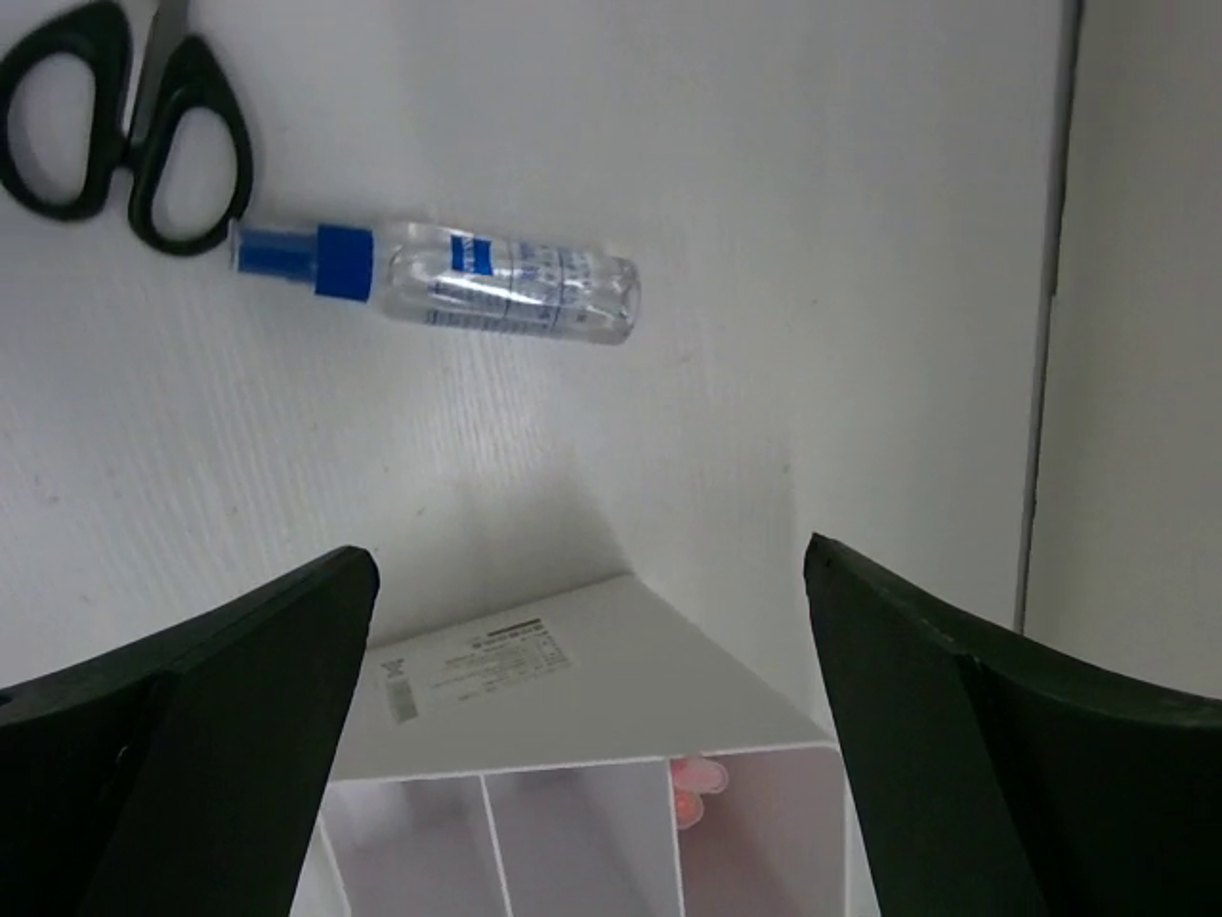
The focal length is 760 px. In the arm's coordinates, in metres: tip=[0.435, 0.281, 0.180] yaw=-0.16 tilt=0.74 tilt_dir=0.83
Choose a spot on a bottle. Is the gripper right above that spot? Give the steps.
Bottle: pixel (422, 272)
Where the gripper would land: (423, 420)
Gap right in the picture ~ -0.004 m
Gap up in the picture ~ 0.053 m
Picture right, in the arm's axes = (cos(yaw), sin(yaw)) = (cos(-0.16), sin(-0.16)) = (0.987, -0.159)
Picture up, in the arm's axes = (-sin(yaw), cos(yaw)) = (0.159, 0.987)
Move = gap right * picture right + gap up * picture up = -0.004 * (0.987, -0.159) + 0.053 * (0.159, 0.987) = (0.004, 0.053) m
New position = tip + move = (0.435, 0.281) + (0.004, 0.053) = (0.439, 0.334) m
Distance to move = sqrt(0.004**2 + 0.053**2) = 0.053 m
Lined up (within 0.02 m)? 0.053 >= 0.02, so no
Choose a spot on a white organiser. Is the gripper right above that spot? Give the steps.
White organiser: pixel (566, 788)
Where the gripper would land: (423, 420)
Gap right in the picture ~ 0.044 m
Gap up in the picture ~ -0.166 m
Picture right, in the arm's axes = (cos(yaw), sin(yaw)) = (cos(-0.16), sin(-0.16)) = (0.987, -0.159)
Picture up, in the arm's axes = (-sin(yaw), cos(yaw)) = (0.159, 0.987)
Move = gap right * picture right + gap up * picture up = 0.044 * (0.987, -0.159) + (-0.166) * (0.159, 0.987) = (0.017, -0.171) m
New position = tip + move = (0.435, 0.281) + (0.017, -0.171) = (0.452, 0.110) m
Distance to move = sqrt(0.017**2 + (-0.171)**2) = 0.172 m
Lined up (within 0.02 m)? 0.172 >= 0.02, so no
